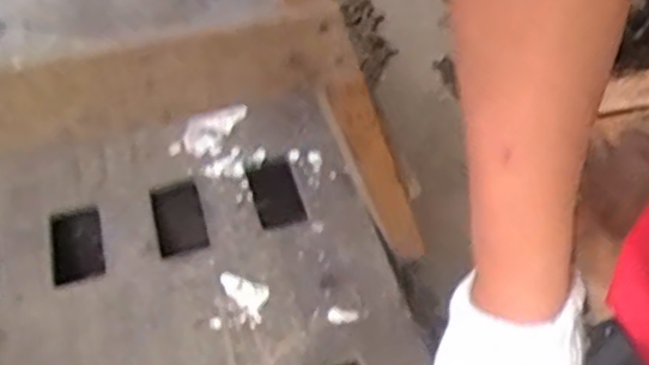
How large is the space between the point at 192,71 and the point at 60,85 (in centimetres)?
9.0

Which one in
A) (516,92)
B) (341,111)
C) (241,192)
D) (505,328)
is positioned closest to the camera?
(516,92)

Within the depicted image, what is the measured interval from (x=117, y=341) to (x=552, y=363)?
1.581 ft

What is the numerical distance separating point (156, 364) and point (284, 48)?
13.31 inches

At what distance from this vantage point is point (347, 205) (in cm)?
85.4

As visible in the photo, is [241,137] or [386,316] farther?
[241,137]

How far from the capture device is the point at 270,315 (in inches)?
30.73

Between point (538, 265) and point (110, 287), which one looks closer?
point (538, 265)

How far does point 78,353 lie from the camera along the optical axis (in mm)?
768

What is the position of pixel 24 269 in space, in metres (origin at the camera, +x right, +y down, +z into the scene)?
(-0.314, 0.093, 0.853)

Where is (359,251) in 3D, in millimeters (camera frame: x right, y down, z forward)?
(37, 72, 812)

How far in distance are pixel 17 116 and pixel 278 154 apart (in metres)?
0.415

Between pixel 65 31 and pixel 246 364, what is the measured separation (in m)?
0.682

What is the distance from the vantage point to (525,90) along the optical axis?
1.250 ft

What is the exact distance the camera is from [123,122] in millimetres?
584

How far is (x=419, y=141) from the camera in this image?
140.7 cm

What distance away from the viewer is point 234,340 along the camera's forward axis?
75.5 centimetres

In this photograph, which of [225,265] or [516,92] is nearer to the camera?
[516,92]

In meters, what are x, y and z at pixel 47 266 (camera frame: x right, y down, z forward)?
(-0.294, 0.090, 0.862)

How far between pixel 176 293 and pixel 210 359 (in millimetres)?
89

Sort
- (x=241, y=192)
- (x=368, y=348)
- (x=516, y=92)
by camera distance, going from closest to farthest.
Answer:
(x=516, y=92) → (x=368, y=348) → (x=241, y=192)

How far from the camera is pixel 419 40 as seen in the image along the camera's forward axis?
1612mm

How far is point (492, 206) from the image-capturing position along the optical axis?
405mm
